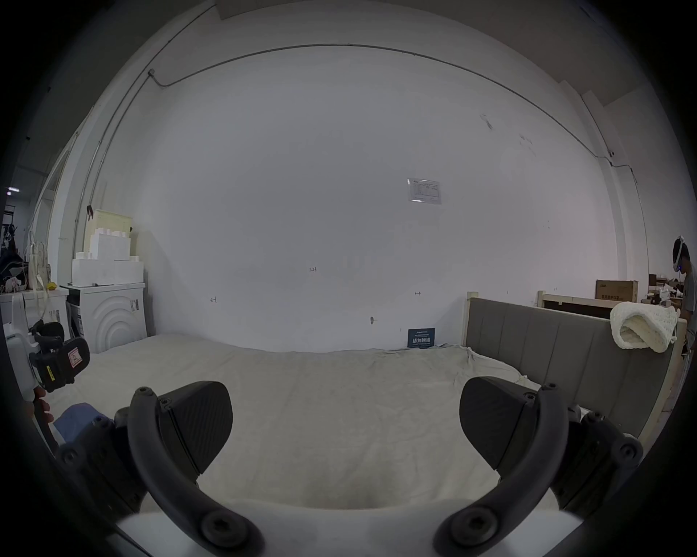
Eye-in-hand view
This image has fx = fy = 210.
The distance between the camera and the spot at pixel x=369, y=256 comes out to 115 cm.
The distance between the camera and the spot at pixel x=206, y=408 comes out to 6 cm.
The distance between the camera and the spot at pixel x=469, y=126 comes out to 117 cm.
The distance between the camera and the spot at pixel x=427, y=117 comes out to 115 cm.
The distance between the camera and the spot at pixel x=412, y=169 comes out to 116 cm.
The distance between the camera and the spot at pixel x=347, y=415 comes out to 54 cm.
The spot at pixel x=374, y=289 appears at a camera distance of 116 cm.
